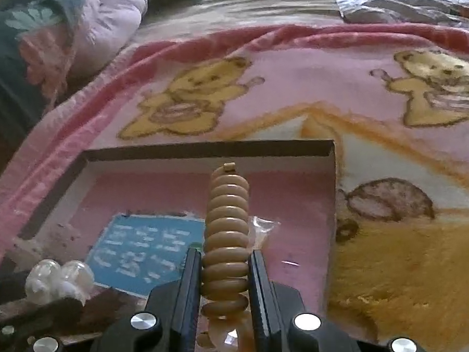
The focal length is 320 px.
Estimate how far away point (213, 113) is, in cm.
41.9
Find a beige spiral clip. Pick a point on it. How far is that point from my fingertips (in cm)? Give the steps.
Where the fingertips would meet: at (226, 269), depth ≈ 12.9 cm
Beige spiral clip: at (228, 218), depth ≈ 12.6 cm
Forward = object depth − fingertip depth = 12.6 − 12.9 = -0.3 cm
Right of the fingertips ≈ 0.1 cm
Down from the fingertips ≈ -2.2 cm
Straight-line distance = √(forward² + right² + down²) = √((-0.3)² + 0.1² + (-2.2)²) = 2.2 cm
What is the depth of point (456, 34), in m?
0.396
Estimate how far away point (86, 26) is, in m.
0.568
